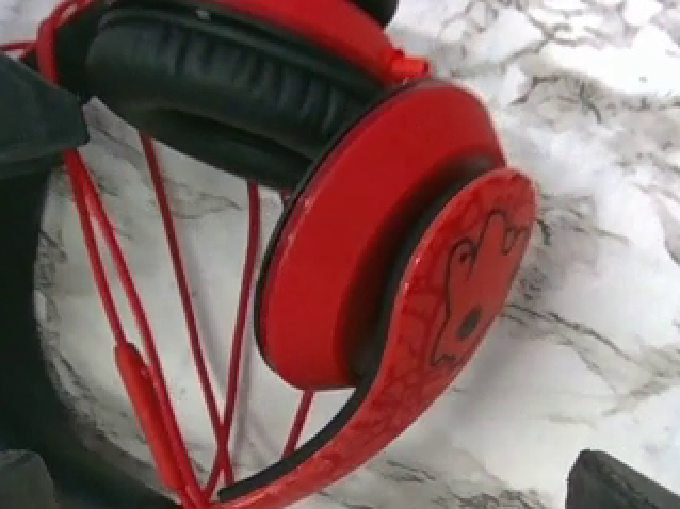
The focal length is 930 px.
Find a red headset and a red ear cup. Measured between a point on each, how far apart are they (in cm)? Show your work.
Red headset: pixel (229, 45), depth ≈ 21.9 cm
Red ear cup: pixel (416, 145), depth ≈ 20.7 cm
Difference across the image ≈ 5.1 cm
Depth difference = 21.9 - 20.7 = 1.2 cm
Total distance = √(difference across the image² + depth difference²) = √(5.1² + 1.2²) = 5.2 cm
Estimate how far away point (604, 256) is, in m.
0.27
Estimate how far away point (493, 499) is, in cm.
27.2
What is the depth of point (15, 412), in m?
0.31
